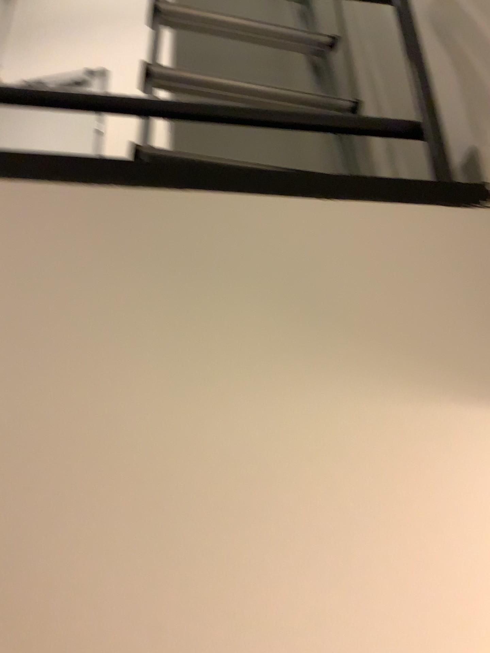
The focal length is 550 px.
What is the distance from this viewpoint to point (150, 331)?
0.68m

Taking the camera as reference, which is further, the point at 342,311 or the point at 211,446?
the point at 342,311

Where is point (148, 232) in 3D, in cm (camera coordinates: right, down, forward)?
(-13, -12, 75)

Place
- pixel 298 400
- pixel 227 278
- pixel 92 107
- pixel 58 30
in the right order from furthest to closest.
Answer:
pixel 58 30, pixel 92 107, pixel 227 278, pixel 298 400

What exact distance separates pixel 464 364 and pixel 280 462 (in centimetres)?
29

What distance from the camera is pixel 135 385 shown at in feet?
2.13

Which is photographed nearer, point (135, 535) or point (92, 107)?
point (135, 535)

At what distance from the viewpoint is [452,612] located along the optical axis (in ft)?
1.98

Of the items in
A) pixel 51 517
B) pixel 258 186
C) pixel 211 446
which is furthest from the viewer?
pixel 258 186

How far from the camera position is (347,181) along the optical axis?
87 cm

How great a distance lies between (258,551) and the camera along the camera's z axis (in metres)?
0.60

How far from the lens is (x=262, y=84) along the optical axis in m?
1.51

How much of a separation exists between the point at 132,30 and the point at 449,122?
319 centimetres

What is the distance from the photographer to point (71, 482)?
593 millimetres

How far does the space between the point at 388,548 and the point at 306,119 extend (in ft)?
2.27

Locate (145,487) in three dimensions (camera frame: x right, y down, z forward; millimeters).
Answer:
(-109, 186, 606)

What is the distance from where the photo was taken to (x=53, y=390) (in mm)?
631

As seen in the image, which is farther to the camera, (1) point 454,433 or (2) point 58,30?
(2) point 58,30

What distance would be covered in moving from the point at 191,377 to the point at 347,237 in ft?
1.05

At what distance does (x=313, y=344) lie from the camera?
71cm

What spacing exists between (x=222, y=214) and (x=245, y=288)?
0.40 ft

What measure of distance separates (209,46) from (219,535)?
5.03 ft

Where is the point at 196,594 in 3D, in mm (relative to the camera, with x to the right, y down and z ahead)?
(-49, 287, 569)
